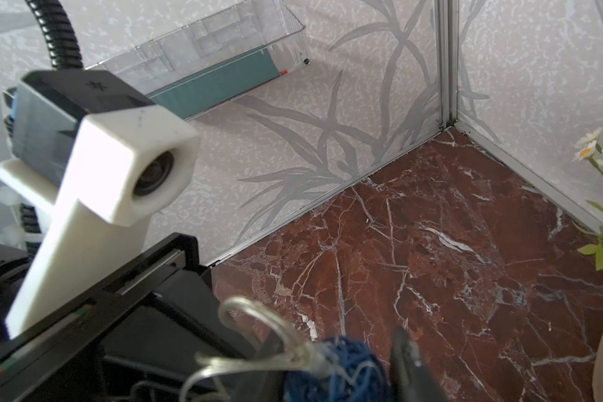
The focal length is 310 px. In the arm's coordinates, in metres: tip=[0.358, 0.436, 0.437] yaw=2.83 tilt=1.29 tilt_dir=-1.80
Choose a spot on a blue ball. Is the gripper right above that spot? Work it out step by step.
Blue ball: pixel (336, 381)
Spot straight below the gripper: (336, 339)
Error right in the image ≈ 0.003 m
Error up in the image ≈ -0.013 m
Image right, in the arm's axes = (cos(yaw), sin(yaw)) = (cos(2.83), sin(2.83)) = (-0.952, 0.307)
Image up, in the arm's axes = (-sin(yaw), cos(yaw)) = (-0.307, -0.952)
Move = error right × image right + error up × image up = 0.003 × (-0.952, 0.307) + (-0.013) × (-0.307, -0.952) = (0.001, 0.013) m
Target = tip + move = (0.358, 0.436) + (0.001, 0.013) = (0.359, 0.449) m
Length of the move = √(0.001² + 0.013²) = 0.013 m
Lined up (within 0.02 m)? 0.013 < 0.02, so yes
